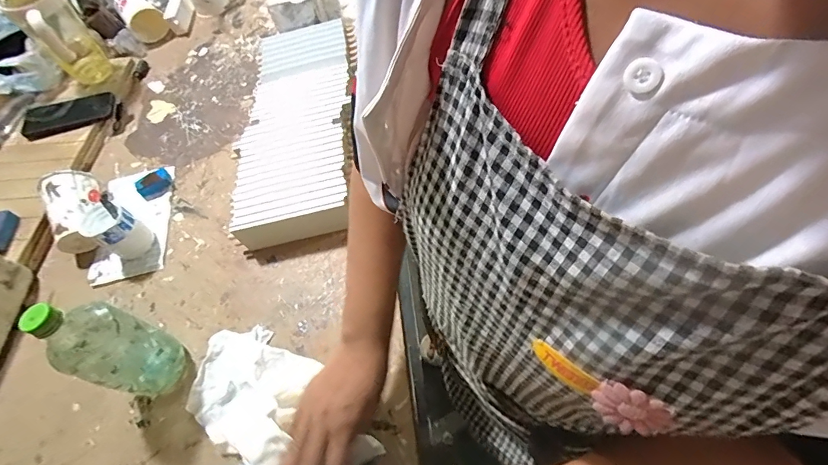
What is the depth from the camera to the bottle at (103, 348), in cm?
50.8
